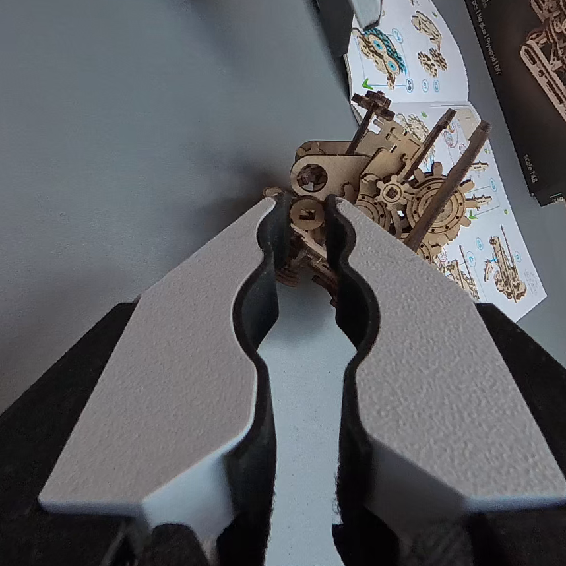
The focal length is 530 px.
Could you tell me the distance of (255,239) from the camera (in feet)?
0.375

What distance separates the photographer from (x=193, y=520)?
0.234 feet

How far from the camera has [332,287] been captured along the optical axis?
19.7 cm

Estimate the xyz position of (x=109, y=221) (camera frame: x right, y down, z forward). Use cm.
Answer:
(-5.6, -2.1, 17.7)

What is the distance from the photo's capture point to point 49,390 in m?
0.083

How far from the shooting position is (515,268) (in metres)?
0.352

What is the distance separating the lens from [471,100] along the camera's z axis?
376 millimetres

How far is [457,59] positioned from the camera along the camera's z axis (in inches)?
14.11

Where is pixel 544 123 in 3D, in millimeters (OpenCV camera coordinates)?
(200, -123, 383)

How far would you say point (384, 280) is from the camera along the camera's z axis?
10.0cm

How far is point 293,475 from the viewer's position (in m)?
0.200
